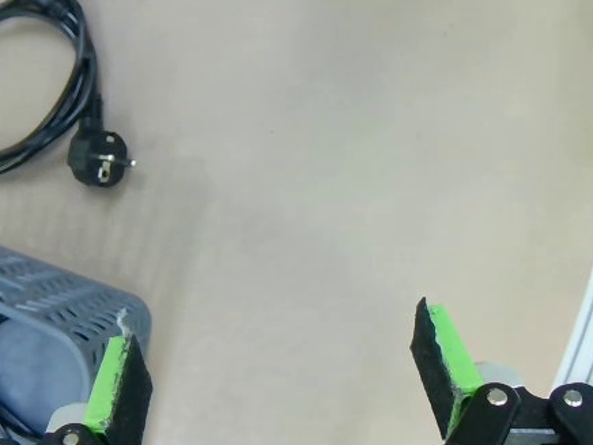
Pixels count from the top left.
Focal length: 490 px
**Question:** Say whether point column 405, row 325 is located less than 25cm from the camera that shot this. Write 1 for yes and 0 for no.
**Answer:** 0

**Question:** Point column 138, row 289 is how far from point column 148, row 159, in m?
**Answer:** roughly 0.092m

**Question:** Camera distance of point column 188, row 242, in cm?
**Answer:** roughly 33.3cm

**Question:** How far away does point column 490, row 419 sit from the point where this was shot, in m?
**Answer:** roughly 0.089m

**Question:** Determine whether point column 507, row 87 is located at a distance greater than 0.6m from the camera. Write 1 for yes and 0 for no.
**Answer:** 0

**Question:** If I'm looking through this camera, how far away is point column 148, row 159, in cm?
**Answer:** roughly 33.0cm

